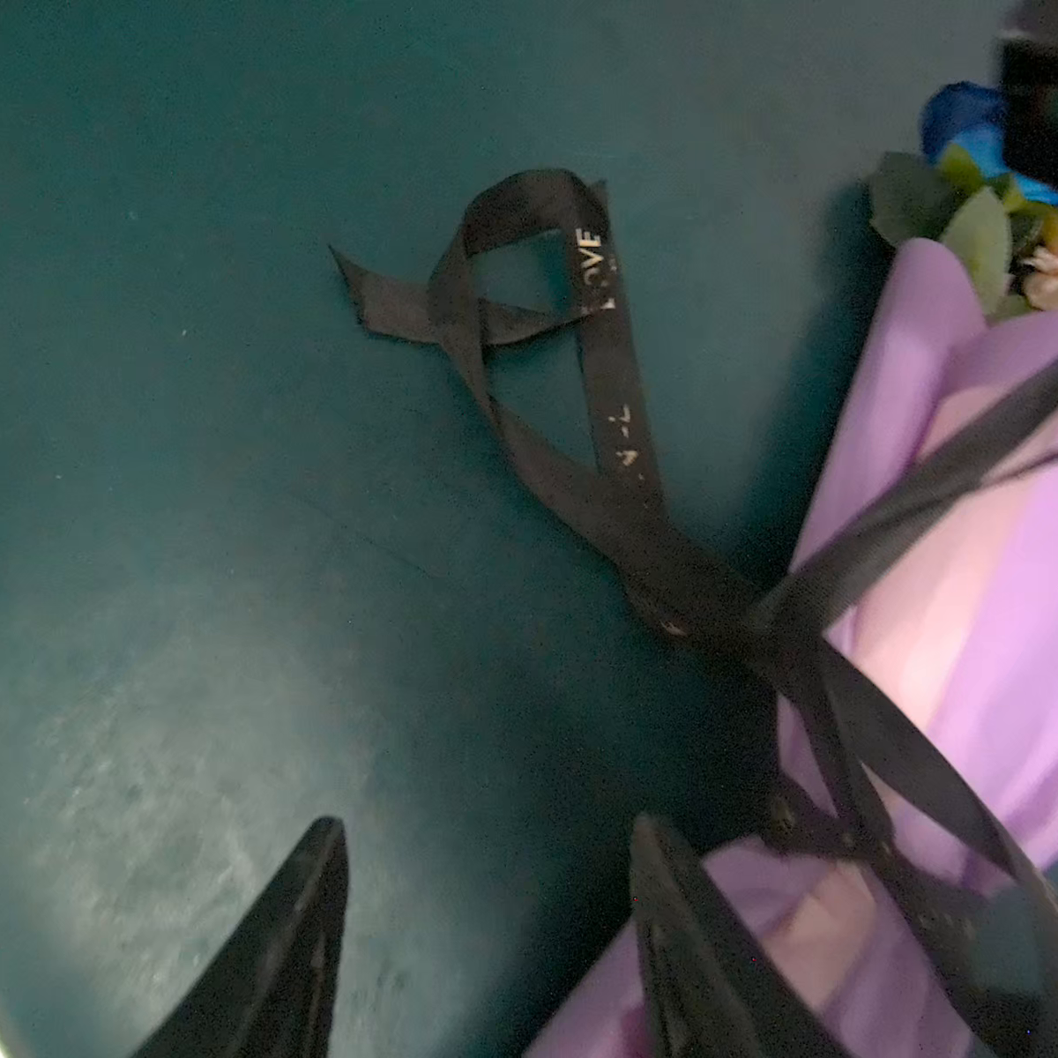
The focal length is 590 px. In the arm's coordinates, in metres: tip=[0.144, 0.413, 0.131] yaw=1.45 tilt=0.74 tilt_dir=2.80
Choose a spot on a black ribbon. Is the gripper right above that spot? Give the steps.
Black ribbon: at (615, 367)
Spot straight below the gripper: (406, 761)
Offset right in the picture ≈ 0.085 m
Offset up in the picture ≈ 0.145 m
Picture right, in the arm's axes = (cos(yaw), sin(yaw)) = (cos(1.45), sin(1.45)) = (0.121, 0.993)
Picture up, in the arm's axes = (-sin(yaw), cos(yaw)) = (-0.993, 0.121)
Move = offset right · picture right + offset up · picture up = 0.085 · (0.121, 0.993) + 0.145 · (-0.993, 0.121) = (-0.134, 0.102) m
Target = tip + move = (0.144, 0.413) + (-0.134, 0.102) = (0.010, 0.515) m
Length of the move = √((-0.134)² + 0.102²) = 0.168 m
Lined up (within 0.02 m)? 0.168 ≥ 0.02, so no
